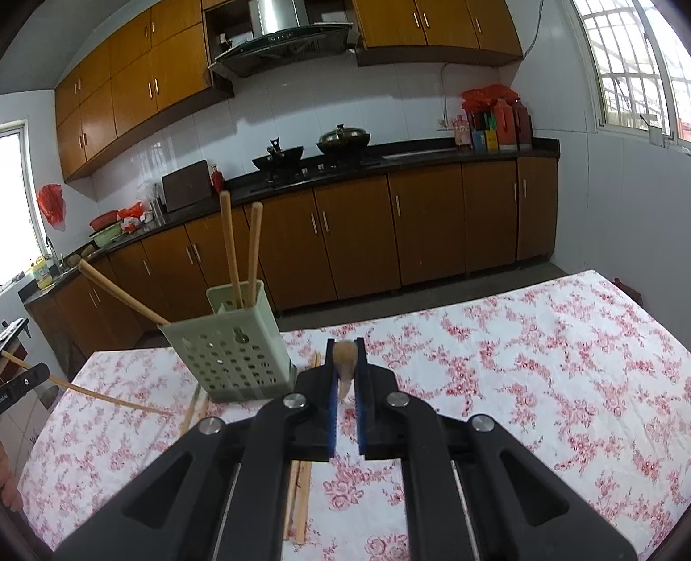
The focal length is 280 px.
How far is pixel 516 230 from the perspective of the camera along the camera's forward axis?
57.45 inches

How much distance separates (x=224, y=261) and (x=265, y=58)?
130.4cm

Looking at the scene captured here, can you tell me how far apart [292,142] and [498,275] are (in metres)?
1.652

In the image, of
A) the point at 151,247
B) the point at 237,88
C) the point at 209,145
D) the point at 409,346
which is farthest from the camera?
the point at 209,145

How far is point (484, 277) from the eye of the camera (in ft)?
5.296

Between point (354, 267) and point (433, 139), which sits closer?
point (354, 267)

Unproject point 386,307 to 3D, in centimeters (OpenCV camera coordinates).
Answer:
(23.5, 15.8, 156.5)

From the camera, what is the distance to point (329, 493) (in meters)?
0.205

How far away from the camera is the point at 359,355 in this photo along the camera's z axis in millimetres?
106

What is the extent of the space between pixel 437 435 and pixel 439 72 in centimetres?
221.3

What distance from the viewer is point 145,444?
0.258 m

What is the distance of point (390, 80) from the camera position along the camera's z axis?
152.7 cm

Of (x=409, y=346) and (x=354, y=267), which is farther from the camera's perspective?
(x=354, y=267)

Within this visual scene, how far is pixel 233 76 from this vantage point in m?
1.380

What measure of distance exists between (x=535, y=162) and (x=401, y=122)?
950 millimetres

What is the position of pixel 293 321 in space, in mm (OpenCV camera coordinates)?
(-313, 244, 1610)

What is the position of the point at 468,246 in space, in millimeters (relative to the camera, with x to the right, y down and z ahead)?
(732, -202, 1504)

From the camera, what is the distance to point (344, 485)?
21.2 centimetres

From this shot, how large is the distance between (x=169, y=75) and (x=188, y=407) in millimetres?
1864

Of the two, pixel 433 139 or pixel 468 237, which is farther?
pixel 433 139

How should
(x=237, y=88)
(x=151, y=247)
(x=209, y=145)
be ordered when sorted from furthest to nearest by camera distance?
1. (x=209, y=145)
2. (x=237, y=88)
3. (x=151, y=247)

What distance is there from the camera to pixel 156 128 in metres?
1.458

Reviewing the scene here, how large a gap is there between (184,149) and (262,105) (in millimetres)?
693
